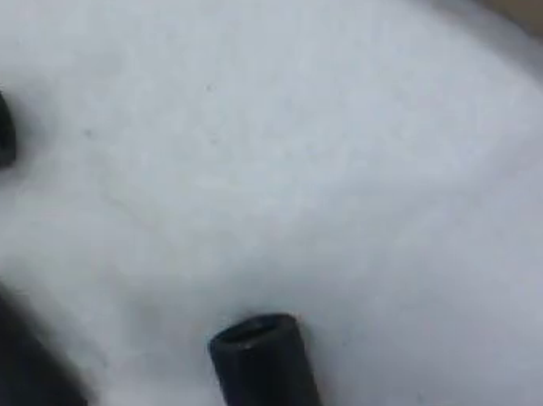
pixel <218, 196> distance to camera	147 mm.
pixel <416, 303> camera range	150 mm.
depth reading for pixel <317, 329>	151 mm.
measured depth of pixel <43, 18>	142 mm.
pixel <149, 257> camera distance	148 mm.
